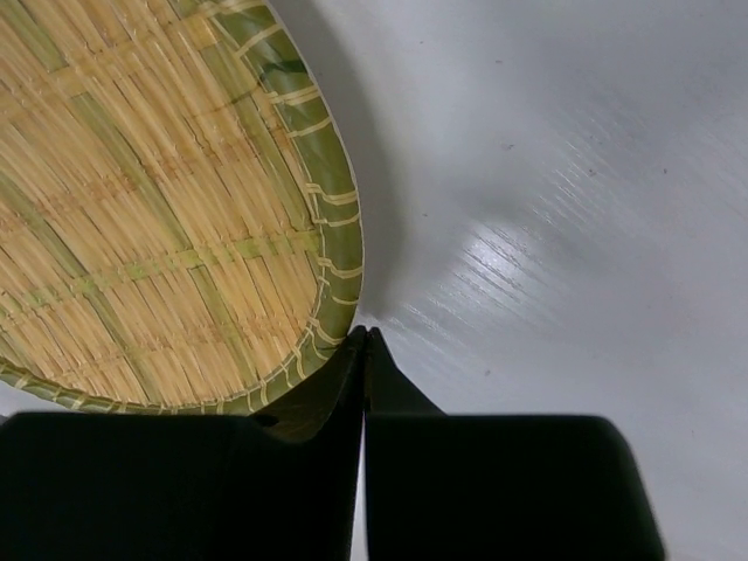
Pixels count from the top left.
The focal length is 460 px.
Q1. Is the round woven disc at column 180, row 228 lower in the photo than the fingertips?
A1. No.

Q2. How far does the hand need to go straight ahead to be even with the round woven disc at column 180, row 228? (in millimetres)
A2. Something like 16 millimetres.

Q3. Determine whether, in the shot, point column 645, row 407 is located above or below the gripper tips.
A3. In the shot, point column 645, row 407 is below the gripper tips.

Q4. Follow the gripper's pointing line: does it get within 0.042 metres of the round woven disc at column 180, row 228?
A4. No.

